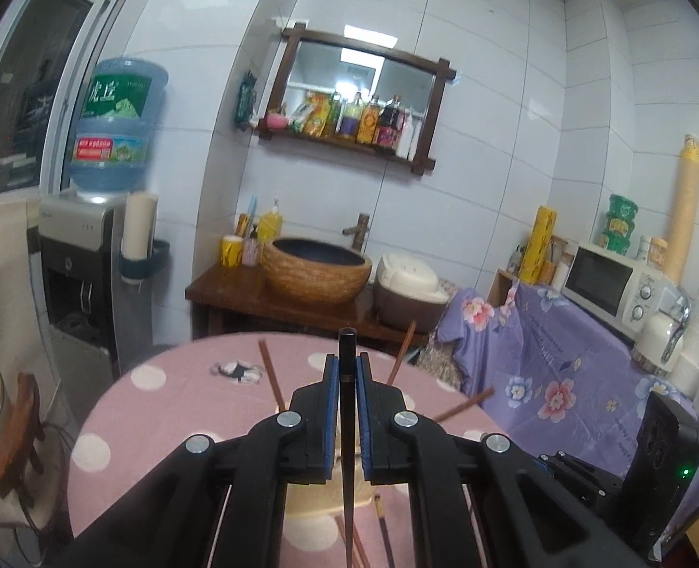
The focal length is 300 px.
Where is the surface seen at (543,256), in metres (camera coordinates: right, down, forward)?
(0.873, -0.123, 1.124)

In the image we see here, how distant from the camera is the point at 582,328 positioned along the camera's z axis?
0.773 meters

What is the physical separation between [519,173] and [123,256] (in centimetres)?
162.4

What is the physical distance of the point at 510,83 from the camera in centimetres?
105.6

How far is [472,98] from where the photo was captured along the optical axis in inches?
42.79

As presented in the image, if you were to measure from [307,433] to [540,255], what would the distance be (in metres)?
1.364

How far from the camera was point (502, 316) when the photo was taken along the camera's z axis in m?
0.970

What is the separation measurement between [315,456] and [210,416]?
1.438 feet

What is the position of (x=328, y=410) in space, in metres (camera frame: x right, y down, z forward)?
(-0.006, 0.038, 0.083)

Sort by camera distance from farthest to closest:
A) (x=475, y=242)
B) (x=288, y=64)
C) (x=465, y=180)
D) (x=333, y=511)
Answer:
(x=475, y=242)
(x=465, y=180)
(x=288, y=64)
(x=333, y=511)

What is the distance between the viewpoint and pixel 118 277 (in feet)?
2.074

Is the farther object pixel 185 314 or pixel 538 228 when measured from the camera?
pixel 538 228

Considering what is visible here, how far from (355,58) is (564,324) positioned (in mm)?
1357

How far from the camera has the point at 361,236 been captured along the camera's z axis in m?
1.191

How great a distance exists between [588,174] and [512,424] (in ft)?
3.775

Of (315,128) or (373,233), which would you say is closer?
(315,128)

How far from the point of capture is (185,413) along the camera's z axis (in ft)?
1.289

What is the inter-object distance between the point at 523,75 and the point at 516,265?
1014mm

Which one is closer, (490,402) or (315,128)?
(490,402)

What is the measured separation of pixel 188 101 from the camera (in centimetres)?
68.3

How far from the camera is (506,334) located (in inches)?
37.24

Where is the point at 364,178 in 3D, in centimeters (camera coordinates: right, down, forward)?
(6.3, -44.5, 119.2)

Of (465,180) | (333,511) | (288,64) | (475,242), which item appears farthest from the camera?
(475,242)
